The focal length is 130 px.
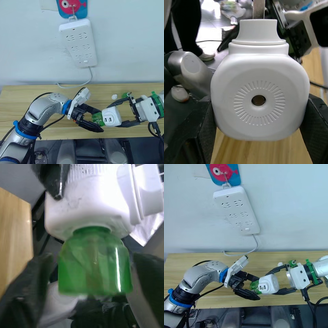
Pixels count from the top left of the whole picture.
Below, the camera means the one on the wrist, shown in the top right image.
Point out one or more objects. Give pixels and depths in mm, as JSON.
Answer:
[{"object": "heater", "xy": [259, 99], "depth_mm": 81}]

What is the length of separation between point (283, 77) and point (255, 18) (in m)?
0.046

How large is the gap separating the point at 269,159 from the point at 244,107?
21.2cm

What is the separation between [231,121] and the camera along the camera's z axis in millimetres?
80

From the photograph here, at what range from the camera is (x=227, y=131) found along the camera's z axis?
0.083 meters

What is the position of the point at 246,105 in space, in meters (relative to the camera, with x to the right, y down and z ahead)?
(0.000, 0.014, 0.079)

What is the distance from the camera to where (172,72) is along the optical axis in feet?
1.097

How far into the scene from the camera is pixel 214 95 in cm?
7.6

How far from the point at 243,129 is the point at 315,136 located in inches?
1.59

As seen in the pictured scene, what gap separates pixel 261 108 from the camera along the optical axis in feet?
0.265

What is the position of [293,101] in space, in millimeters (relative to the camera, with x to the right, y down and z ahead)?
(27, 11, 76)

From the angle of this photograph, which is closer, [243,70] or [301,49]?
[243,70]

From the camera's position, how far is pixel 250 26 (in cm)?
7.4

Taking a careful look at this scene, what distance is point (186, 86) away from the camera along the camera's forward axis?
0.368 meters

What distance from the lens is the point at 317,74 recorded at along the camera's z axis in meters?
0.429

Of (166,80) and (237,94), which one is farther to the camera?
(166,80)

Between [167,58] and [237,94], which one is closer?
[237,94]
